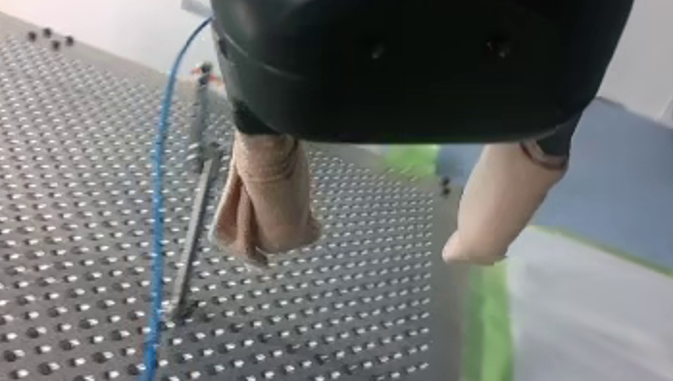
1. Distance of the spot at x=654, y=152 from the lens?
Looks like 42.1 in.
2. Which one is more distant from the lens: the spot at x=106, y=89 or the spot at x=100, y=231?
Looks like the spot at x=106, y=89.
3. Compare the depth of the spot at x=395, y=270 and the spot at x=283, y=368; which is closer to the camera?
It's the spot at x=283, y=368.
4. What's the camera's distance to the spot at x=47, y=272?
I'd say 15.1 in.
